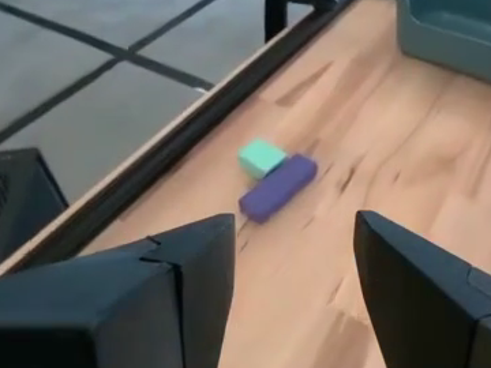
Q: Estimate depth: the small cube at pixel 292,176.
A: 38.1 cm
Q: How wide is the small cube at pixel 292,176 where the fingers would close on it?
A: 2.9 cm
